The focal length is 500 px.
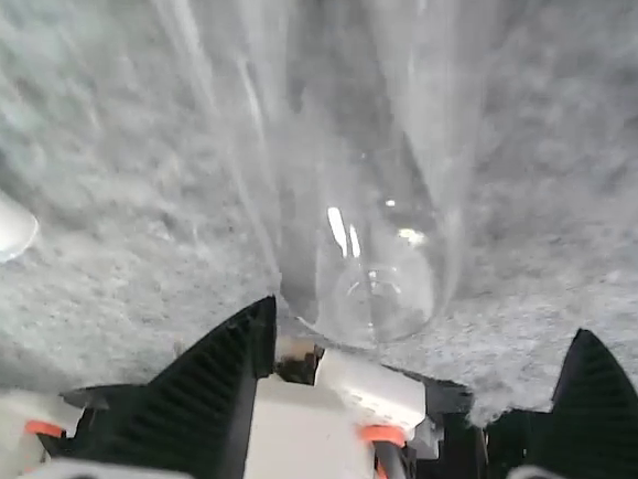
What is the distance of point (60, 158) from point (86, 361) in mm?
153

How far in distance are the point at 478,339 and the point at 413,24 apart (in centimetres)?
12.8

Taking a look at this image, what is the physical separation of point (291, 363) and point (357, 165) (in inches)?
4.89

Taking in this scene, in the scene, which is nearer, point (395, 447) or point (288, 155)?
point (288, 155)

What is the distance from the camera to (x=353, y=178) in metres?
0.131

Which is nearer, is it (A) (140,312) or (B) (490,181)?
(B) (490,181)

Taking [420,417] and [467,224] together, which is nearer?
[467,224]

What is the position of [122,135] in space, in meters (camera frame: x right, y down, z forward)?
(-0.051, -0.027, 0.131)

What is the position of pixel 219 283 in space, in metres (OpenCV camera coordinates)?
(-0.036, 0.016, 0.182)

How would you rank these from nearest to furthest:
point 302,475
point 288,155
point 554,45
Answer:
point 554,45 < point 288,155 < point 302,475

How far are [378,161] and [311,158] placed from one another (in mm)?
17

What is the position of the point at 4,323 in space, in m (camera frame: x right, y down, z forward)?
(-0.144, 0.039, 0.233)

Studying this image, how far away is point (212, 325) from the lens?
0.209 m

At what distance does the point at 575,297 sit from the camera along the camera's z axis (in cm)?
15.8

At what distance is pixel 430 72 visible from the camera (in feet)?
0.344

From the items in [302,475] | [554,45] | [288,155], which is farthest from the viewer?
[302,475]

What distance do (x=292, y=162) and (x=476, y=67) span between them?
51 millimetres

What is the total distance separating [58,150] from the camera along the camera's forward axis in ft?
0.455

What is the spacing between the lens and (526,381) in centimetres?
21.1

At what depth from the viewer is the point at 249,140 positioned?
12.6 centimetres

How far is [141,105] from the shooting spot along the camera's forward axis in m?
0.123

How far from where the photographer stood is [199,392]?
3.86 inches

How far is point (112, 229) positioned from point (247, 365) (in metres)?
0.080
